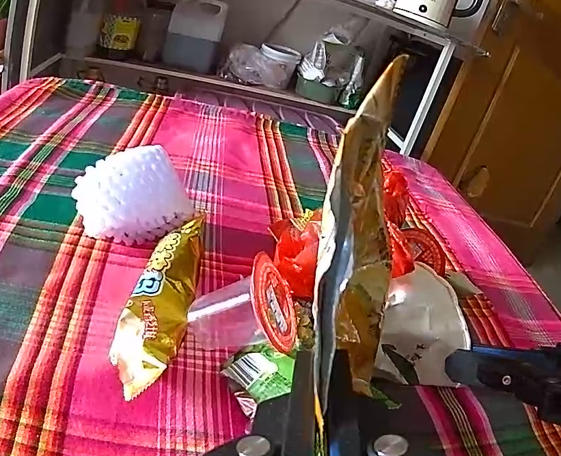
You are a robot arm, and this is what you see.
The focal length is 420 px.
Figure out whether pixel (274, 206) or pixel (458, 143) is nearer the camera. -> pixel (274, 206)
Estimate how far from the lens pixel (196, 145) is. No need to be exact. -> 40 centimetres
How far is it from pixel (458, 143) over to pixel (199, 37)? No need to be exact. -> 82 centimetres
